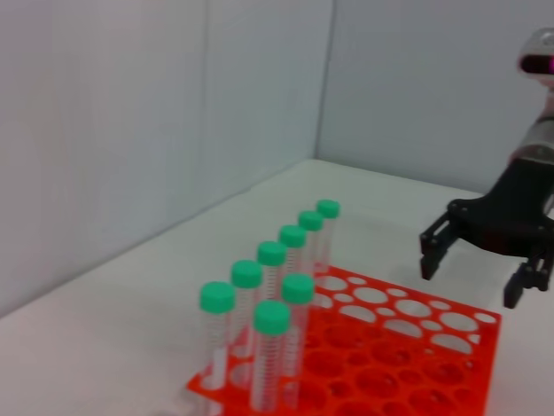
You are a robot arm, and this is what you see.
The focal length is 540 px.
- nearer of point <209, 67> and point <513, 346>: point <513, 346>
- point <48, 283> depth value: 51cm
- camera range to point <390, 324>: 44cm
